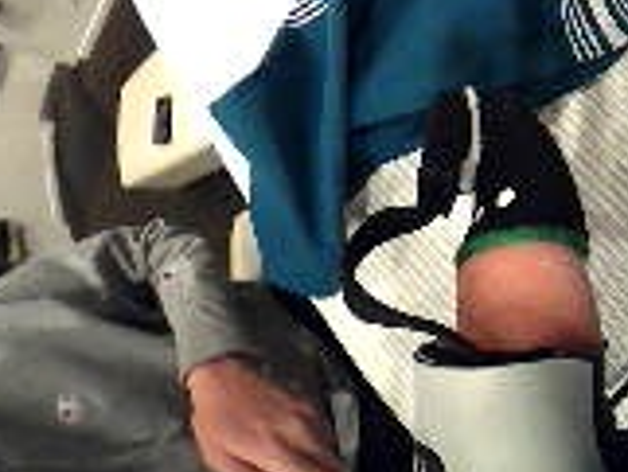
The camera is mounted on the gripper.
1. Which one is less deep in the scene, the spot at [497, 79] or the spot at [193, 161]?
The spot at [497, 79].
2. How far away does the spot at [427, 83] sit from the point where this was shot?
Around 13.4cm.
3. Checking: how far is the spot at [477, 13] from the spot at [427, 83]?
Around 4.5cm.
4. What's the camera's distance to the spot at [165, 33]?
Around 30.0cm.
5. Give the depth of the spot at [372, 87] relative to the camera.
Around 14.7cm.
6. Would the spot at [333, 212] be more than 10cm from the camera in this shot?
Yes.
7. what is distance of the spot at [477, 13] to the camera
Around 11.1cm.
